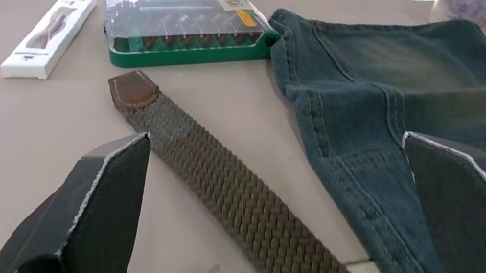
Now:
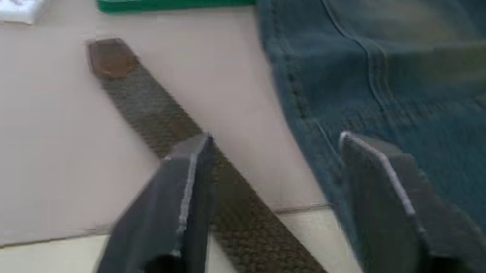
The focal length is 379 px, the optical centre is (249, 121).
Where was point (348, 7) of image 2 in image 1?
[354, 59]
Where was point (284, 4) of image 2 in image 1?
[295, 56]
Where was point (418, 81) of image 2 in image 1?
[435, 126]
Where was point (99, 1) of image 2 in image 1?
[113, 54]
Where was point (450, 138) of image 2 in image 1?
hidden
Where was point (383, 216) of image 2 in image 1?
on the gripper
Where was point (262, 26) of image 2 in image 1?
[277, 77]
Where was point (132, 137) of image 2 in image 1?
[164, 188]
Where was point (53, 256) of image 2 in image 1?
out of view
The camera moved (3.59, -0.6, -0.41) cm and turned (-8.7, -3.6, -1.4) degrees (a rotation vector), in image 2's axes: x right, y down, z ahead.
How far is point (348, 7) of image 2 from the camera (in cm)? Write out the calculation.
In image 1: (354, 59)
Lens distortion: small
Corrected for the turn = (354, 59) rotated by (8.7, 3.6, 1.4) degrees = (387, -1)
Shift in x = 387 - 348 = 39 px
Pixels from centre = 387 - 249 = 138 px
Depth = (focal length * move right - pixels from centre * move ahead) / shift = (379 * 3.59 - 138 * (-0.41)) / 39 = (1360.61 - (-56.58)) / 39 = 1417.19 / 39 = 36.3 cm
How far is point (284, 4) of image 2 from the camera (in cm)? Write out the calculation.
In image 1: (295, 56)
Lens distortion: small
Corrected for the turn = (295, 56) rotated by (8.7, 3.6, 1.4) degrees = (324, -5)
Shift in x = 324 - 284 = 40 px
Pixels from centre = 324 - 249 = 75 px
Depth = (focal length * move right - pixels from centre * move ahead) / shift = (379 * 3.59 - 75 * (-0.41)) / 40 = (1360.61 - (-30.75)) / 40 = 1391.36 / 40 = 34.8 cm
